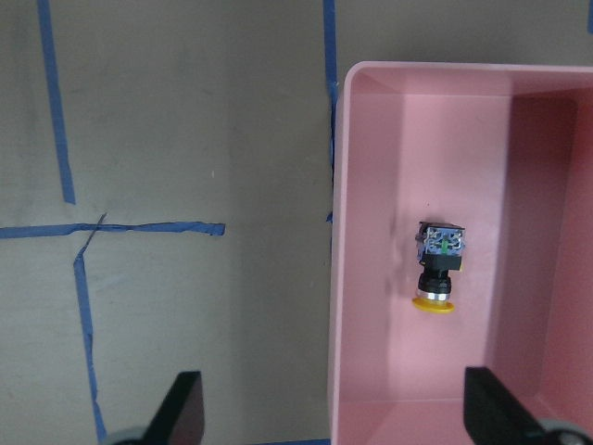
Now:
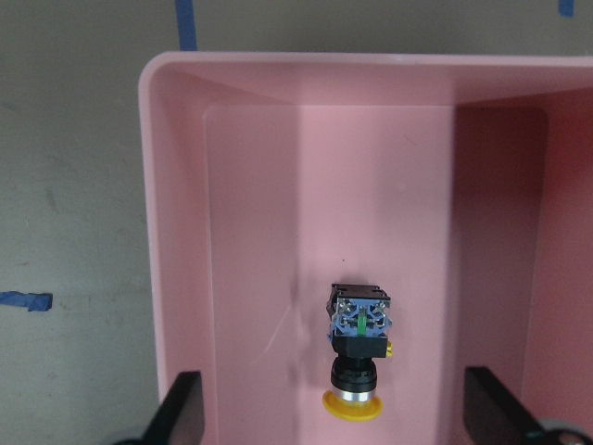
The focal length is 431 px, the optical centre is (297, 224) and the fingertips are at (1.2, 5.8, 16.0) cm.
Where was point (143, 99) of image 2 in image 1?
[347, 92]
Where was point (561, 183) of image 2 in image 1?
[585, 153]
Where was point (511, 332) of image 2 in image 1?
[545, 261]
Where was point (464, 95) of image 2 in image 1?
[519, 89]
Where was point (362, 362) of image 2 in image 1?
[443, 273]
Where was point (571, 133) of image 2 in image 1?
[591, 118]
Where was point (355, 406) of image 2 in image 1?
[436, 304]
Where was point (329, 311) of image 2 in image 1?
[418, 240]
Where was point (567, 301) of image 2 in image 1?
[586, 236]
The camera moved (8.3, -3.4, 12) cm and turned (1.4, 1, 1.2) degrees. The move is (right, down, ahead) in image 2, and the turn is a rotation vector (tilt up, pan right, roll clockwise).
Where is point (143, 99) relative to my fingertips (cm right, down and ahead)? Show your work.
In image 1: (347, 92)
Lens distortion: small
Without the rotation = (347, 92) rotated by (-1.4, -1, -1.2) degrees = (336, 103)
Disparity in x = 336 - 143 = 193 px
Pixels from centre = 336 - 297 = 39 px
Depth = (focal length * move right - pixels from centre * move ahead) / disparity = (431 * 8.3 - 39 * 12) / 193 = (3577.3 - 468) / 193 = 3109.3 / 193 = 16.1 cm
Right of the camera = (x - centre x) * depth / focal length = (143 - 297) * 16.1 / 431 = -5.8 cm
Down from the camera = (y - centre y) * depth / focal length = (99 - 224) * 16.1 / 431 = -4.7 cm
Offset = (right, down, depth) - fingertips = (-5.8, -4.7, 16.1) - (1.2, 5.8, 16.0) = (-7.0, -10.5, 0.1) cm
If I closed now, would that point be between the fingertips? no
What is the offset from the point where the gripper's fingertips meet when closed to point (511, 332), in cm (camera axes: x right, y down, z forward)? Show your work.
In image 1: (545, 261)
Lens distortion: small
Without the rotation = (545, 261) rotated by (-1.4, -1, -1.2) degrees = (536, 266)
Disparity in y = 266 - 332 = -66 px
Pixels from centre = 266 - 224 = 42 px
Depth = (focal length * move down - pixels from centre * move ahead) / disparity = (431 * (-3.4) - 42 * 12) / (-66) = (-1465.4 - 504) / (-66) = -1969.4 / (-66) = 29.8 cm
Right of the camera = (x - centre x) * depth / focal length = (511 - 297) * 29.8 / 431 = 14.8 cm
Down from the camera = (y - centre y) * depth / focal length = (332 - 224) * 29.8 / 431 = 7.5 cm
Offset = (right, down, depth) - fingertips = (14.8, 7.5, 29.8) - (1.2, 5.8, 16.0) = (13.6, 1.7, 13.8) cm
If I closed now, would that point be between the fingertips? no
